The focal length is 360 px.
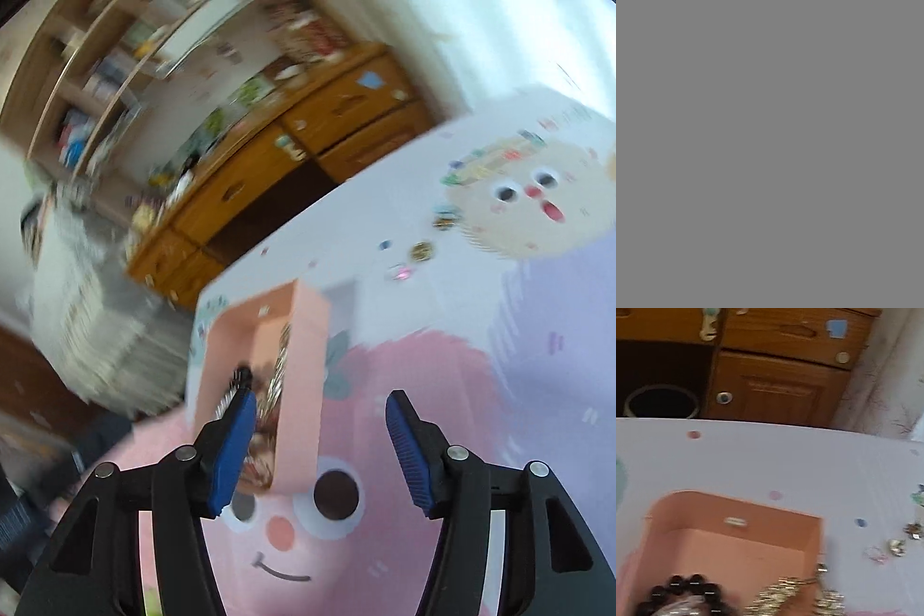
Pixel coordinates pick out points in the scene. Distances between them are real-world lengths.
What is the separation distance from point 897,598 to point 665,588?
0.207 meters

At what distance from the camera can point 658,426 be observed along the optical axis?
1.317 ft

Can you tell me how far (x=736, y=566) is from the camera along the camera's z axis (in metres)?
0.292

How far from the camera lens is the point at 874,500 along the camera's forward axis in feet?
1.294

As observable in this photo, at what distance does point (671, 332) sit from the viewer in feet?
2.538

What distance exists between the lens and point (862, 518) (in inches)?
14.60

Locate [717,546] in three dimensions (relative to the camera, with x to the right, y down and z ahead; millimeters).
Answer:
(-45, 71, 301)

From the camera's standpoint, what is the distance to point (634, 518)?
1.003ft

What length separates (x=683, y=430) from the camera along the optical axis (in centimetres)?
40.6

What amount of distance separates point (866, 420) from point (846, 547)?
1.920 feet

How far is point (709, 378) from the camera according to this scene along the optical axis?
87.9 centimetres

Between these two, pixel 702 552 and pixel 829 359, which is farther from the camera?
pixel 829 359

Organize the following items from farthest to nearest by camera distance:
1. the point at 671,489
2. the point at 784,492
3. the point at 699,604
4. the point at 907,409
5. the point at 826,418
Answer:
the point at 826,418 → the point at 907,409 → the point at 784,492 → the point at 671,489 → the point at 699,604

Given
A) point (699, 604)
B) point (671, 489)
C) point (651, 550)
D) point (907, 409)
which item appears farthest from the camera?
point (907, 409)

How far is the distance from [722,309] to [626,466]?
535 millimetres

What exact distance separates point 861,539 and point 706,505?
161 millimetres

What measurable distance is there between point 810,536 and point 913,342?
1.926 ft

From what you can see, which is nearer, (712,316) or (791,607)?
(791,607)

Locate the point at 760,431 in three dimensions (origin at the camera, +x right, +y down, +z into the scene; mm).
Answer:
(-11, -37, 436)

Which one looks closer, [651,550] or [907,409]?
[651,550]

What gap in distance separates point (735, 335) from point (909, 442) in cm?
48.5

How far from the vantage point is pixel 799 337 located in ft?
2.715

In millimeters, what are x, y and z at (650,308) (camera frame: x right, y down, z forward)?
(-260, -348, 726)
